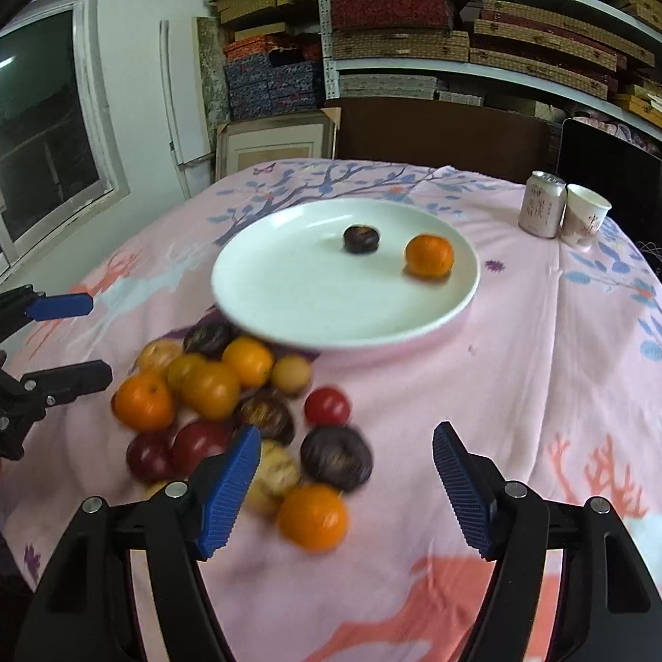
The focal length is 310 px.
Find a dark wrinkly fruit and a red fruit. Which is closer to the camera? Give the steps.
Dark wrinkly fruit: at (336, 456), depth ≈ 16.5 cm
Red fruit: at (327, 405), depth ≈ 18.9 cm
Comparison: 16.5 < 18.9
Answer: dark wrinkly fruit
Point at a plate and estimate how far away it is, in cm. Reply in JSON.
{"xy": [285, 281], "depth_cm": 30.4}
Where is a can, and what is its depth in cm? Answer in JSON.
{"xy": [545, 194], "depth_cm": 33.1}
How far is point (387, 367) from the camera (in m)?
0.233
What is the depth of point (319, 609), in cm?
12.0
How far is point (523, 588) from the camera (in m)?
0.041
